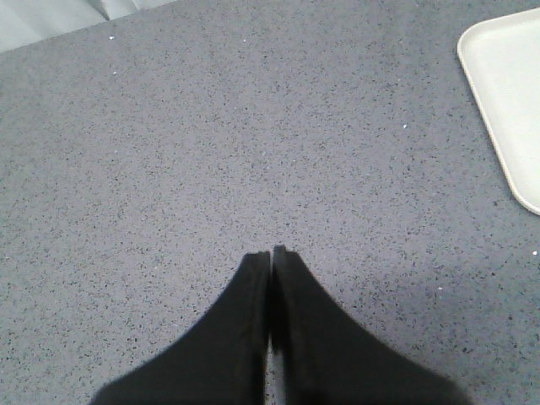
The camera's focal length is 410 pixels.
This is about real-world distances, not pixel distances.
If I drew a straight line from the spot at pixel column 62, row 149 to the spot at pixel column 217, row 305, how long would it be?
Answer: Just about 51.4 centimeters.
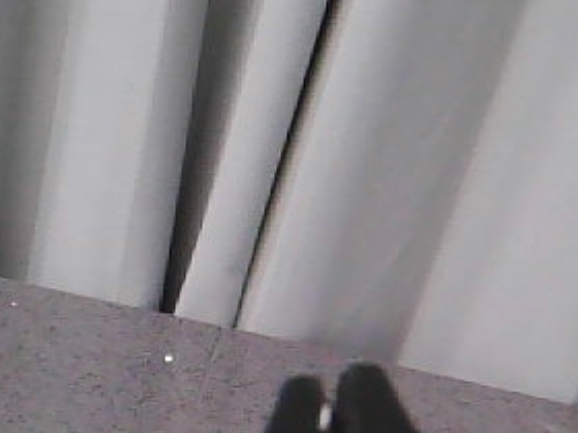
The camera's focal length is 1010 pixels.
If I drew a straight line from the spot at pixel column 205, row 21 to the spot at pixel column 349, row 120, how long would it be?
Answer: Just about 10.8 centimeters.
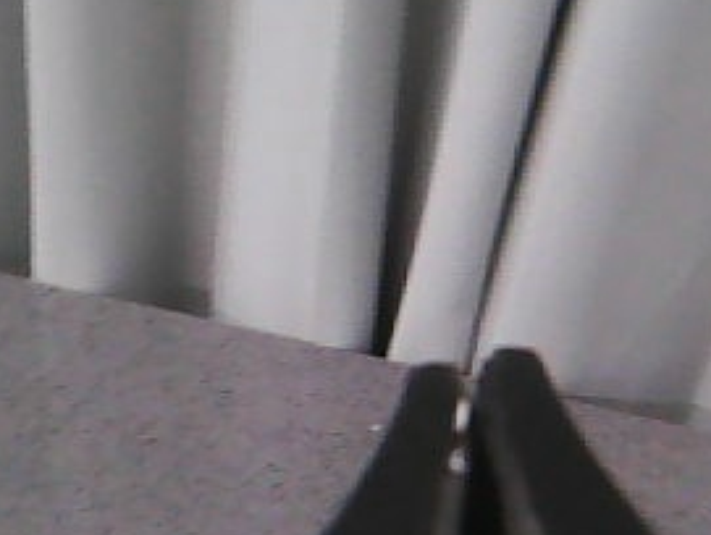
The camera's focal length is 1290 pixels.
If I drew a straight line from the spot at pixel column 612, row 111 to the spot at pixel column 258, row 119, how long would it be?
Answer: Just about 17.2 centimeters.
